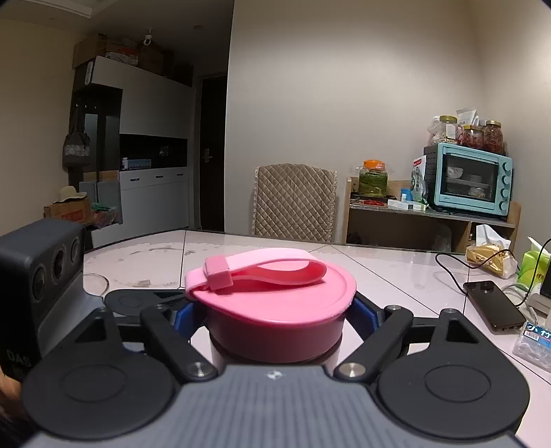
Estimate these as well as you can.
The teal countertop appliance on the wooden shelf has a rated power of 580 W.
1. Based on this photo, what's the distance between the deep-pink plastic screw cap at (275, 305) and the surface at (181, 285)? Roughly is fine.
34 centimetres.
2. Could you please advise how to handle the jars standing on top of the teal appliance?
Lift them gently, one at a time
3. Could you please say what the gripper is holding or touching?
A round container with a pink lid
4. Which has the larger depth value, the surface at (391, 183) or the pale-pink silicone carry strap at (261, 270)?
The surface at (391, 183).
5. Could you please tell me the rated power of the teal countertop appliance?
580 W
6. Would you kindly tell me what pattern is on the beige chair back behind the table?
A quilted diamond pattern
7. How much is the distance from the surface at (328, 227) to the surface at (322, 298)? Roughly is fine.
116 centimetres.
